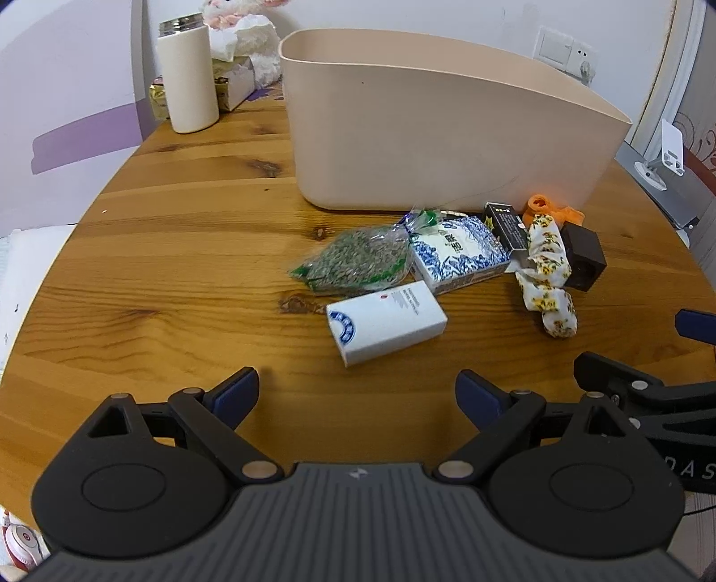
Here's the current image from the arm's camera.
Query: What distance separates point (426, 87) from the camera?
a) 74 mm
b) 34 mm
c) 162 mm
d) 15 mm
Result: c
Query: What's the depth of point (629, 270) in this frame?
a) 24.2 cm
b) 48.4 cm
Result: a
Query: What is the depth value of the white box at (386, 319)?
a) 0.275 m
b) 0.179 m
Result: b
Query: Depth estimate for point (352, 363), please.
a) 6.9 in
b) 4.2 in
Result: a
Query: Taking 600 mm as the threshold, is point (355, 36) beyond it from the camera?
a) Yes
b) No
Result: b
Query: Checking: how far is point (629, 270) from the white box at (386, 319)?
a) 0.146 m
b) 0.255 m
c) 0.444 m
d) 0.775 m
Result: b
